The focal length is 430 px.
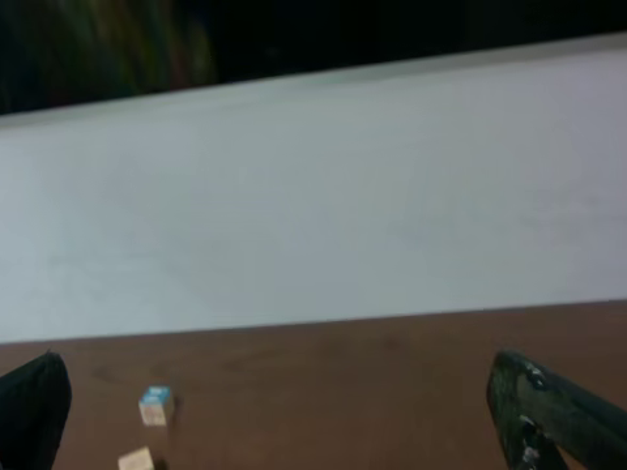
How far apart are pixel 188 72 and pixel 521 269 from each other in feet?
1.878

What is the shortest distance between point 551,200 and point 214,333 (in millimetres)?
537

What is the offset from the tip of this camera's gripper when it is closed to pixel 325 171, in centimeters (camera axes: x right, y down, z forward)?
(2.6, -12.5, 51.6)

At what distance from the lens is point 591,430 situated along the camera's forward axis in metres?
0.071

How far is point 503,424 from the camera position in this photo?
94 mm

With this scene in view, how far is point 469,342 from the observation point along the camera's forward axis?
605 mm

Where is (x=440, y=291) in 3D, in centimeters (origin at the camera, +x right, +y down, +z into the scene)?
(19.2, 8.7, 66.9)

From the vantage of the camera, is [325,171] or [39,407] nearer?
[39,407]

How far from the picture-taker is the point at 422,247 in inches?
25.51

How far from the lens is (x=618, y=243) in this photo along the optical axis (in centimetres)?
65.6

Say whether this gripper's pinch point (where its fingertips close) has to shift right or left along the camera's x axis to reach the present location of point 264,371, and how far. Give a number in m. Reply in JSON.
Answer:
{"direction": "left", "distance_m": 0.057}

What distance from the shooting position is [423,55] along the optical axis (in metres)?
0.606

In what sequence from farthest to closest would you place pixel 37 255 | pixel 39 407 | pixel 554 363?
pixel 37 255 → pixel 554 363 → pixel 39 407

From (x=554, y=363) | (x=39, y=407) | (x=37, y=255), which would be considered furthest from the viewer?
(x=37, y=255)

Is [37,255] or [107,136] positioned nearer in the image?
[107,136]

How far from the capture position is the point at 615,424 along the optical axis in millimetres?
71

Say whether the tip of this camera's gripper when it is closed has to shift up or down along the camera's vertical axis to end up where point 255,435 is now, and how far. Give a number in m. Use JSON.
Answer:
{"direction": "down", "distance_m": 0.186}

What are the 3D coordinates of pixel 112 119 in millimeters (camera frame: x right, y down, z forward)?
(-288, -166, 581)

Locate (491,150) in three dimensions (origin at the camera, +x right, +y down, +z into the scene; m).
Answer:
(0.244, -0.116, 0.611)

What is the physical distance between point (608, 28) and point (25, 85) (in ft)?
2.711

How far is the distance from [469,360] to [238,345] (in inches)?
12.63

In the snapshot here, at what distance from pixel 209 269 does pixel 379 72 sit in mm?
375

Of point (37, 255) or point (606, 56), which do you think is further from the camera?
point (37, 255)

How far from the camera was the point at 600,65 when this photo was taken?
23.03 inches

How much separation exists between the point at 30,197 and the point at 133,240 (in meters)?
0.172

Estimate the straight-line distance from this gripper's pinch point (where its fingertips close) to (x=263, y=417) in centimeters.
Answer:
43.2

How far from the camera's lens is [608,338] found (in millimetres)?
594
